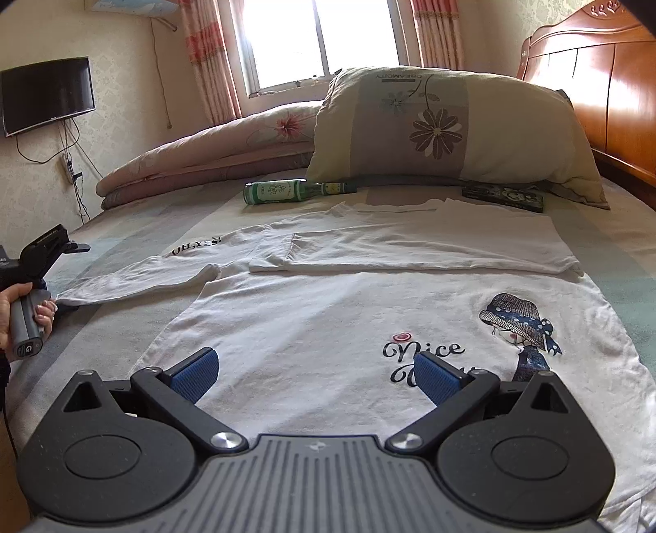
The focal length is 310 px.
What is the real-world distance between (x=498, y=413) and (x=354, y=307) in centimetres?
21.0

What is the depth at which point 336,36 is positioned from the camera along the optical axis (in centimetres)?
199.2

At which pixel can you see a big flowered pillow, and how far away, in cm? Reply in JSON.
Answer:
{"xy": [451, 131], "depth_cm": 50.7}

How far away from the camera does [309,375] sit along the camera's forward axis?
8.82 inches

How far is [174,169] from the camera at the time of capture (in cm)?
101.2

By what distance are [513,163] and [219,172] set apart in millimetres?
881

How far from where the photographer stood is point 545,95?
44.9 cm

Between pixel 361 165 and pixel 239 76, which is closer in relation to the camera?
pixel 361 165

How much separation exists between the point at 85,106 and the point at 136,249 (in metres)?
1.733

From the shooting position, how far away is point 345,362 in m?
0.230

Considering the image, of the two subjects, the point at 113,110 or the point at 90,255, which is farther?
the point at 113,110

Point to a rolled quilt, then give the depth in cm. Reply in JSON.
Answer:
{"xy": [205, 164], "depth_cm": 97.1}

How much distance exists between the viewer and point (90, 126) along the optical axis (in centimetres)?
148.0

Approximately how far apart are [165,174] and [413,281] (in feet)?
3.587

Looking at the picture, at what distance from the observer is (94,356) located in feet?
0.927

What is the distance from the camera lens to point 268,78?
2.328m

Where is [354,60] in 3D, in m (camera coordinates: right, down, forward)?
(0.316, -1.881, 2.097)

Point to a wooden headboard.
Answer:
(607,90)

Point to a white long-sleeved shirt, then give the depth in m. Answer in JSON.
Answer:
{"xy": [369, 320], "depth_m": 0.266}

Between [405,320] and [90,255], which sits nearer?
[405,320]

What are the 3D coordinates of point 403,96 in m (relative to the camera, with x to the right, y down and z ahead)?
(0.181, -0.390, 0.541)

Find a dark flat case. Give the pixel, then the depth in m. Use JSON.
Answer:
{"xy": [502, 195], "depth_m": 0.474}

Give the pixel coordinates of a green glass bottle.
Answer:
(287, 192)
